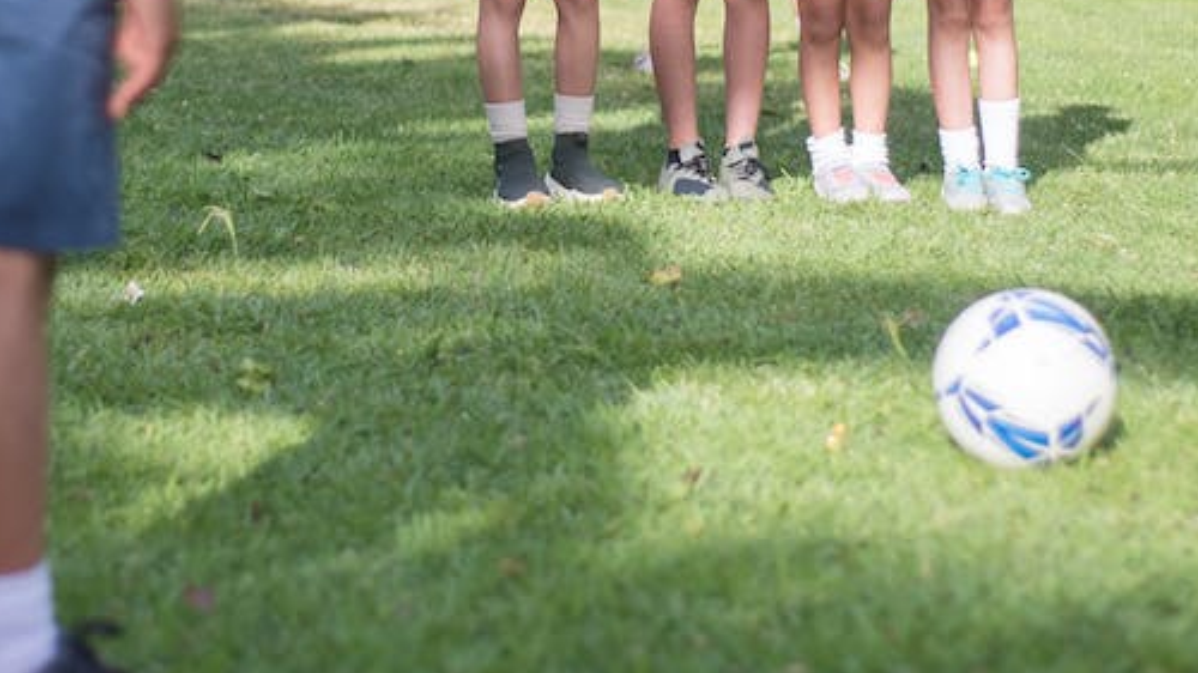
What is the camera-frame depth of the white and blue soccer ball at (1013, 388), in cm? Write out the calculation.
Opposite edges: (930, 377), (1118, 377)
Physical span across the view ≈ 30.7 cm
Span in the image = 1118 - 930 = 188 px
Focal length ≈ 2670 px
Distance from the camera = focal length × physical span / span in the image = 2670 × 30.7 / 188 = 436.0 cm
